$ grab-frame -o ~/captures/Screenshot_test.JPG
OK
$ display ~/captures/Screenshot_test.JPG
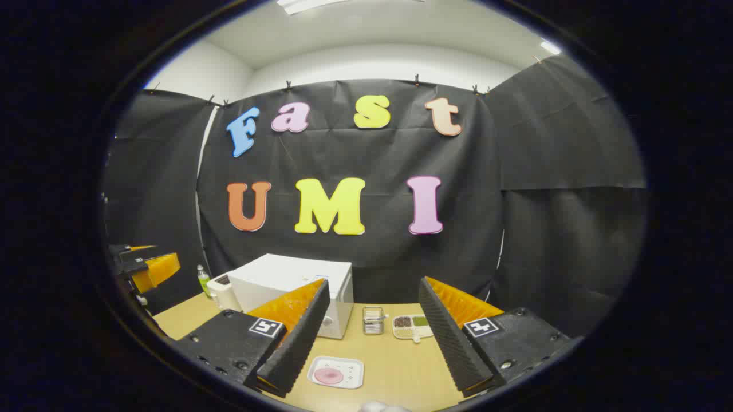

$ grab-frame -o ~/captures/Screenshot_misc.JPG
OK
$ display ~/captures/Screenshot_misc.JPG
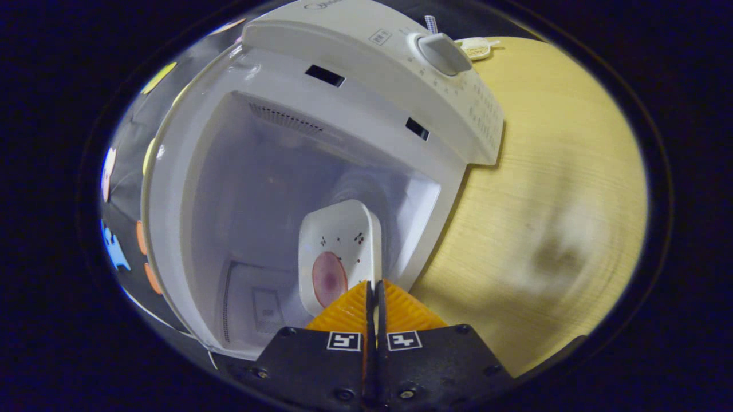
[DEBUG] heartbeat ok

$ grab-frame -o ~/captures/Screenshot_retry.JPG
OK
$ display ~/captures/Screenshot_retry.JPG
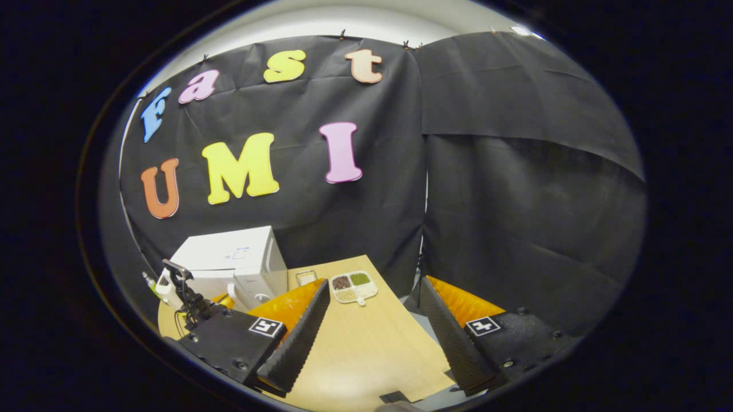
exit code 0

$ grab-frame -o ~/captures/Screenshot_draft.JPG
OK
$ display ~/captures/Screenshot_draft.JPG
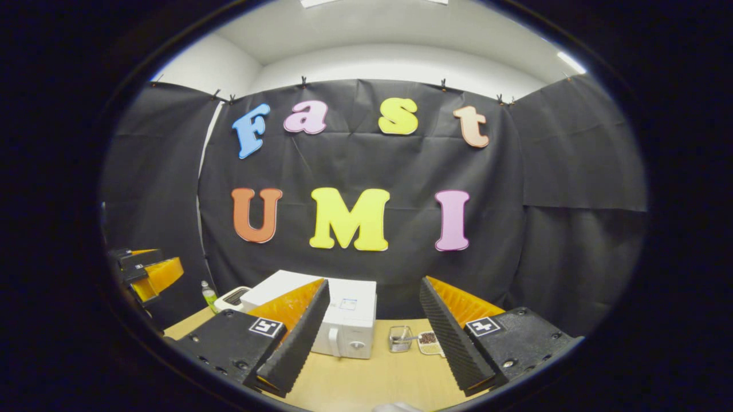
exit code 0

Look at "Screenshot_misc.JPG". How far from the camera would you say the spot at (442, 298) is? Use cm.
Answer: Estimated at 16.5 cm.
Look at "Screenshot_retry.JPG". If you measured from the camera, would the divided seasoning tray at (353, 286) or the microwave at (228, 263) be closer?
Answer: The closer one is the microwave.
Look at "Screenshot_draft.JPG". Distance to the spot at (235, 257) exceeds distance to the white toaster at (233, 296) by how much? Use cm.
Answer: Around 25.2 cm, I think.
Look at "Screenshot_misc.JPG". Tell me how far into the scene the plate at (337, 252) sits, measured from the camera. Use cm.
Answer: It's about 19.0 cm away.
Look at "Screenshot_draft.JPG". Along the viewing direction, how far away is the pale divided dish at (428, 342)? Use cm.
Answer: That's 48.4 cm.
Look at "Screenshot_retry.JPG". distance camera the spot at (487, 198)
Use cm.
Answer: Its depth is about 58.7 cm.
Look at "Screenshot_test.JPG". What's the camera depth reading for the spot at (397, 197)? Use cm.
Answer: Approximately 83.9 cm.
